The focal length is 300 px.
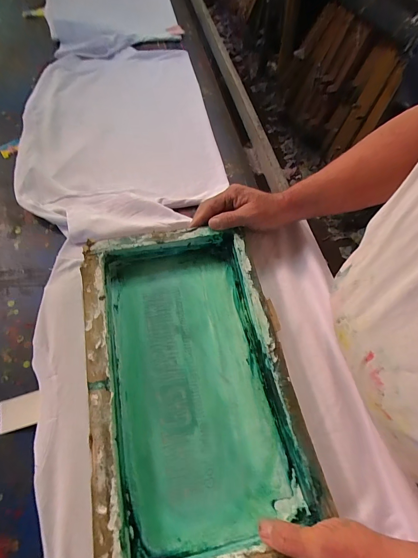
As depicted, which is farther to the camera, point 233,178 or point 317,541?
point 233,178

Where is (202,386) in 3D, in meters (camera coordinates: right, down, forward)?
(-0.009, 0.139, 0.392)

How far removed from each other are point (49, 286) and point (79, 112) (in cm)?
44.4

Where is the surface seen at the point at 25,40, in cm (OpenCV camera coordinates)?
(-50.9, -66.2, 83.8)

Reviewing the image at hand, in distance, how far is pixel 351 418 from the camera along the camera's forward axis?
0.378m

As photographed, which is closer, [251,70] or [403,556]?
[403,556]

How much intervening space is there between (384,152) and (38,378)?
552 millimetres

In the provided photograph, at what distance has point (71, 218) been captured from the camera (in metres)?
0.501

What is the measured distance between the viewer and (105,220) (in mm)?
505

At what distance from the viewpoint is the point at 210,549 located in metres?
0.317

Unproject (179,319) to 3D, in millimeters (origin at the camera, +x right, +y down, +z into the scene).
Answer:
(-42, 58, 431)

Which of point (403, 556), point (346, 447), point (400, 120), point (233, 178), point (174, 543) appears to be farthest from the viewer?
point (233, 178)

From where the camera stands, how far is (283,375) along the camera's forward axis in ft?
1.196

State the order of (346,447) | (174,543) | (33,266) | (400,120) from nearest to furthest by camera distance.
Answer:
(174,543) → (346,447) → (400,120) → (33,266)

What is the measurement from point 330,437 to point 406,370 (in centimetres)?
15.0

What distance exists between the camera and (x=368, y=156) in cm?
42.5

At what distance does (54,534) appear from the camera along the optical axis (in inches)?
12.56

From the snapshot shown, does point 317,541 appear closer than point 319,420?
Yes

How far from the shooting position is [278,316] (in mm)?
430

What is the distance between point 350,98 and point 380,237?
1389 millimetres

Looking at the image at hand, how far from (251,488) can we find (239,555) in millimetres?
62

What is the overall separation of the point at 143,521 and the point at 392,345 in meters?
0.317

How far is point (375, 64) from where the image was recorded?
118.5 cm
